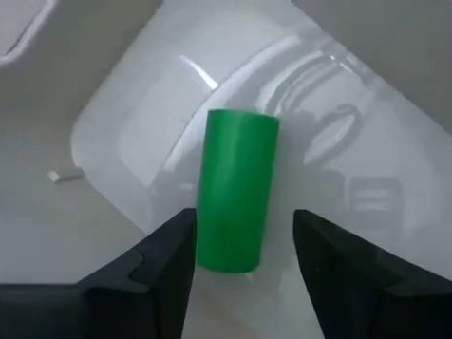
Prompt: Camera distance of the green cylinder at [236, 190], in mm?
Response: ~120 mm

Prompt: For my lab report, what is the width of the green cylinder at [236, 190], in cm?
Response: ~3 cm

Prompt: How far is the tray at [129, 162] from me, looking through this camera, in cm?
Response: ~15 cm

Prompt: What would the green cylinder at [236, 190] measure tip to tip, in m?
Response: ~0.06 m

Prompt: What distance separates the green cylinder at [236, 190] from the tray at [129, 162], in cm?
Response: ~6 cm

